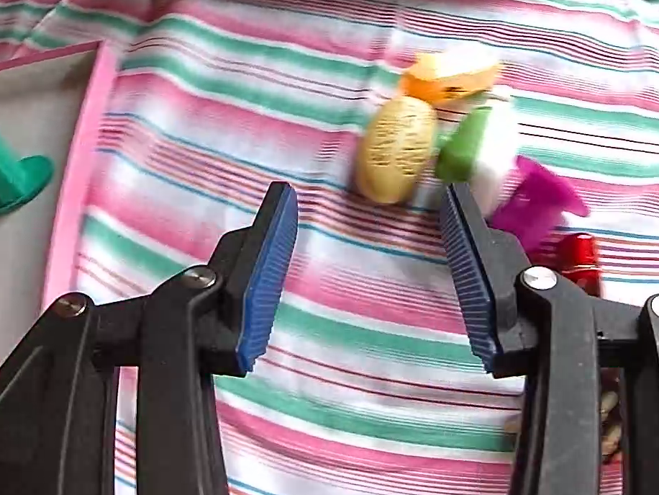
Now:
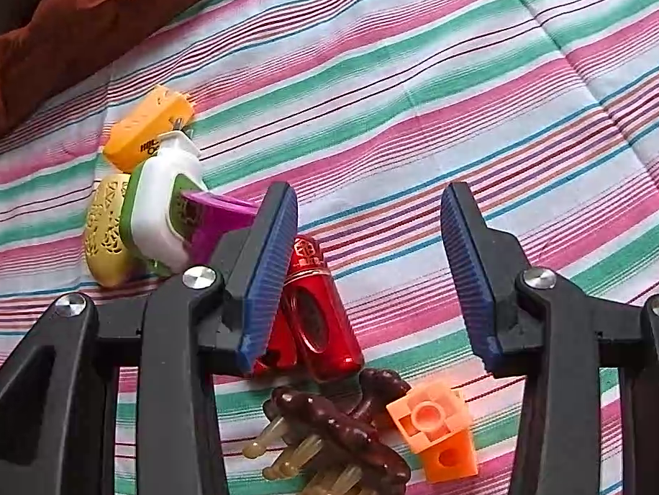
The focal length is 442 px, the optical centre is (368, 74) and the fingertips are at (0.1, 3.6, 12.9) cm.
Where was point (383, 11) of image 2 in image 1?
out of view
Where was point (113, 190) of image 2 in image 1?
[414, 114]
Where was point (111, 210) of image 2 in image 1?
[410, 132]
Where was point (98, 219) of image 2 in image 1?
[394, 134]
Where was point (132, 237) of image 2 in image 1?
[469, 173]
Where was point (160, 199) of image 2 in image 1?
[505, 153]
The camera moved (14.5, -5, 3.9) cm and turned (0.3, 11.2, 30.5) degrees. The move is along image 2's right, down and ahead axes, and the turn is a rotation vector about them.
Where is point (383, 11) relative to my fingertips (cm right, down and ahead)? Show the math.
Same point in image 1: out of view, so can't triangulate
Depth by eye: about 31.1 cm
Right of the camera = (x - centre x) * depth / focal length = (383 - 368) * 31.1 / 442 = 1.1 cm
Down from the camera = (y - centre y) * depth / focal length = (11 - 74) * 31.1 / 442 = -4.4 cm
Offset = (right, down, depth) - fingertips = (1.1, -4.4, 31.1) - (0.1, 3.6, 12.9) = (1.0, -8.0, 18.2) cm
Is that point where the fingertips would close? no
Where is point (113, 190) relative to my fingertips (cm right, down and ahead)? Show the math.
Same point in image 1: (414, 114)
Lens distortion: too large to triangulate
Depth by eye: about 23.6 cm
Right of the camera: about -15.9 cm
Down from the camera: about 7.2 cm
Offset = (right, down, depth) - fingertips = (-15.9, 7.2, 23.6) - (0.1, 3.6, 12.9) = (-16.0, 3.6, 10.7) cm
Is that point where the fingertips would close? no
